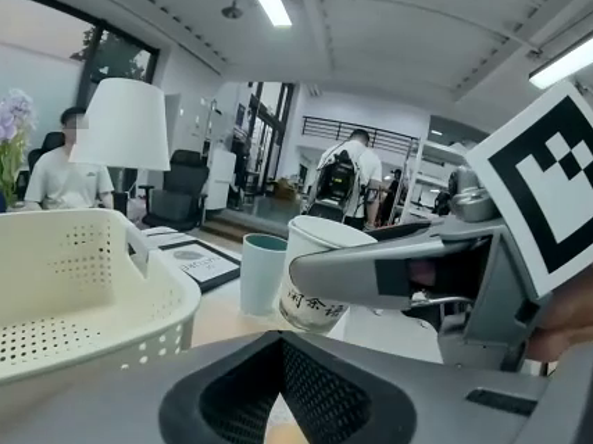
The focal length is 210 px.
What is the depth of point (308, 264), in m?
0.127
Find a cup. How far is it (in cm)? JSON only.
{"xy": [264, 251], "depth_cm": 29.4}
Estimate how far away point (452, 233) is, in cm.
7.7
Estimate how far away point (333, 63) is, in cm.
253.2
